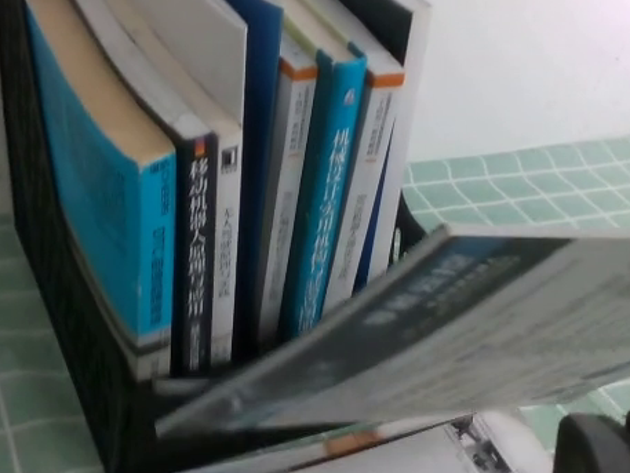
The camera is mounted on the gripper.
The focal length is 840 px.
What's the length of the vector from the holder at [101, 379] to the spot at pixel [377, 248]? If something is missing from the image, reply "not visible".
Approximately 17.9 centimeters.
